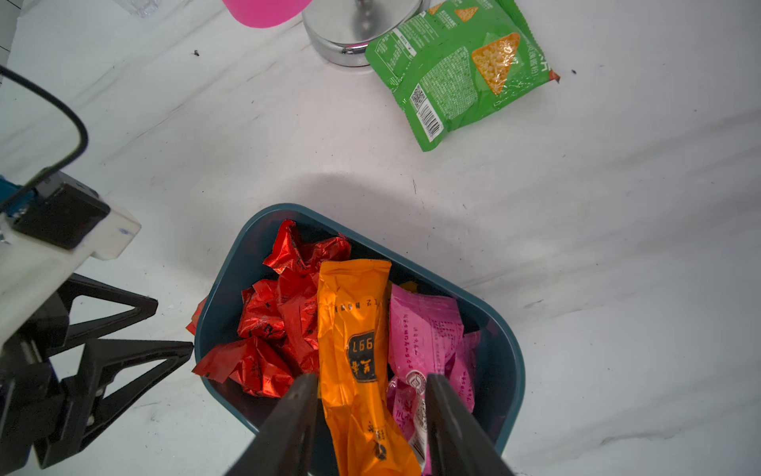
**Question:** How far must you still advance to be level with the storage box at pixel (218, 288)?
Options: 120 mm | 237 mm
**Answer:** 120 mm

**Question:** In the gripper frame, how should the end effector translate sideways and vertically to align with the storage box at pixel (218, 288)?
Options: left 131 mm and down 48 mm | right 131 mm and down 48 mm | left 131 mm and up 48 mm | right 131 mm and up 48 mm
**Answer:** left 131 mm and down 48 mm

